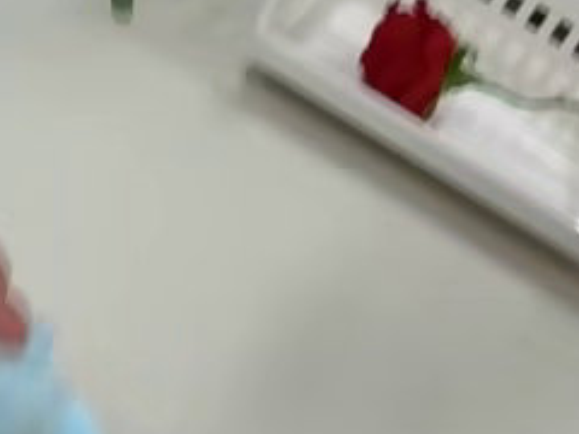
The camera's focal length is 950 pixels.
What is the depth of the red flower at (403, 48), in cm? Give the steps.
True span ~ 6.5 cm
Edges: (375, 34), (453, 73)
Span in pixels = sqrt((453 - 375)**2 + (73 - 34)**2) = 87 px
Distance from the camera = focal length * true span / span in pixels = 950 * 6.5 / 87 = 71.0 cm
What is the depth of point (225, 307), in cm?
49.1
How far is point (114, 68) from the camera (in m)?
0.612
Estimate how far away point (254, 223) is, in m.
0.556
